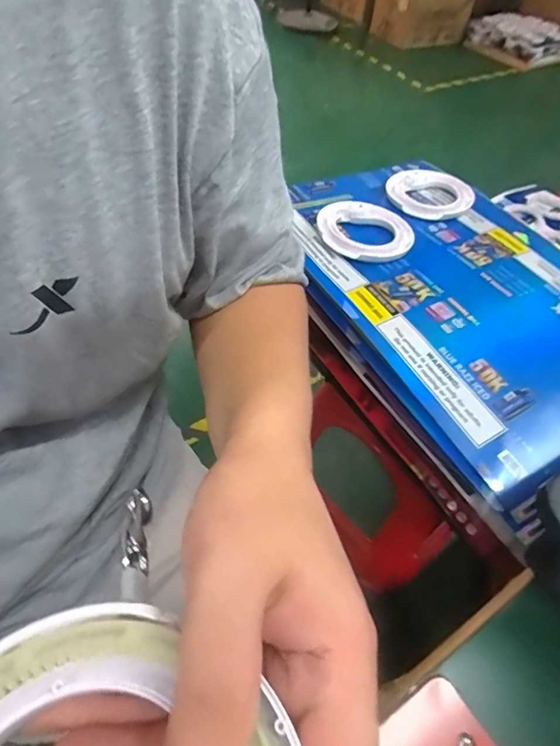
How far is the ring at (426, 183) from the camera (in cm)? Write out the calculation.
Edges: (384, 185), (473, 204)
Actual span ≈ 14.6 cm
Span in the image = √((473 - 384)² + (204 - 185)²) = 91 px
Focal length ≈ 470 px
Distance = focal length · actual span / span in the image = 470 · 14.6 / 91 = 75.4 cm
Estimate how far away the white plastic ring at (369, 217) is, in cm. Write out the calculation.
Edges: (315, 224), (414, 240)
Actual span ≈ 14.3 cm
Span in the image = √((414 - 315)² + (240 - 224)²) = 100 px
Distance = focal length · actual span / span in the image = 470 · 14.3 / 100 = 67.2 cm
